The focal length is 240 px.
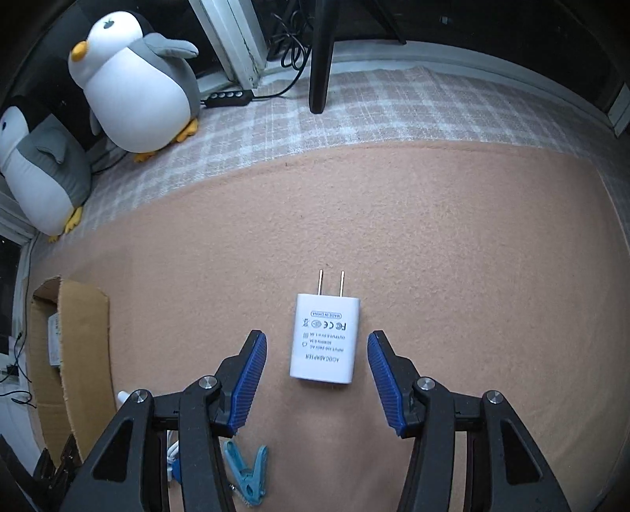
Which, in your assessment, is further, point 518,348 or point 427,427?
point 518,348

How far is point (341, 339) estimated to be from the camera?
12.4 centimetres

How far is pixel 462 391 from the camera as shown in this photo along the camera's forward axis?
0.124m

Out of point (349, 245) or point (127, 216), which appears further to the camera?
point (127, 216)

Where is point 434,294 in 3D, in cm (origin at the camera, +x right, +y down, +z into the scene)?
(7.6, 1.3, 14.3)

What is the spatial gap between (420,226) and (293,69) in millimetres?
258

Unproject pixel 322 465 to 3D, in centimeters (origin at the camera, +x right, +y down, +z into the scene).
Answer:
(0.4, 12.7, 12.4)

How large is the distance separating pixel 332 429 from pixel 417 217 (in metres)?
0.152

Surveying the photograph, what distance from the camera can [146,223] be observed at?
198 mm

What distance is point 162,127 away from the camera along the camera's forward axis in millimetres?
193

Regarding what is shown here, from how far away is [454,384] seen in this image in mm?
126

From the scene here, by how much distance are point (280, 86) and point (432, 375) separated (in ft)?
1.054

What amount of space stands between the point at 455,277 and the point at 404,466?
0.134m

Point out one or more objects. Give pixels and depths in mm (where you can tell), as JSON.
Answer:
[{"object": "white rectangular plastic AC adapter", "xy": [325, 343], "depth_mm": 124}, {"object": "tan felt-covered desk", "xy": [453, 256], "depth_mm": 147}, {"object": "open brown cardboard box", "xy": [79, 355]}, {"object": "light blue plastic clothes peg", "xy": [246, 479]}]

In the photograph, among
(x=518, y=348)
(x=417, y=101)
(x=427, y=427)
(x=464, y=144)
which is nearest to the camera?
(x=427, y=427)

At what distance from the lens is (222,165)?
0.201 metres

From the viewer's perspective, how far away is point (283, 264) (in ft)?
0.537

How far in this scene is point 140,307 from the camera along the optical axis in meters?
0.175
